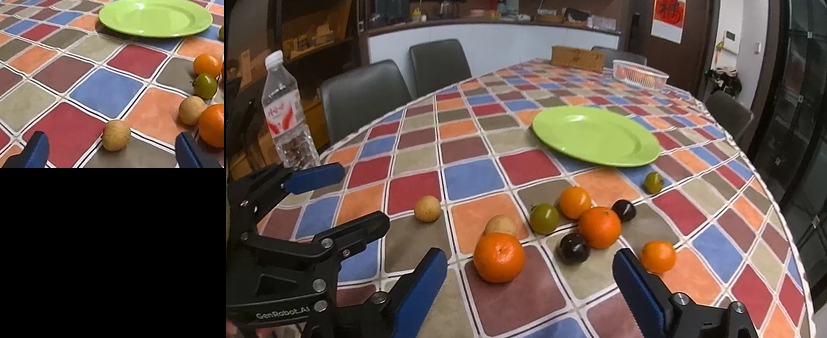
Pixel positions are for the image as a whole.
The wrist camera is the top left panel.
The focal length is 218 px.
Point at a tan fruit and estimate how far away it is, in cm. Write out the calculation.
Pixel: (116, 135)
Opposite edges: (115, 119), (115, 151)
Size in pixels = 151 − 119 = 32 px
Actual size ≈ 2.8 cm
Distance = focal length × actual size / size in pixels = 218 × 2.8 / 32 = 19.1 cm
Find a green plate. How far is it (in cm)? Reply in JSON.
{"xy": [155, 16], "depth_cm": 41.8}
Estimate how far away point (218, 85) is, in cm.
24.6
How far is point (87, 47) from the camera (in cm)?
34.3
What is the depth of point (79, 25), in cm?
42.3
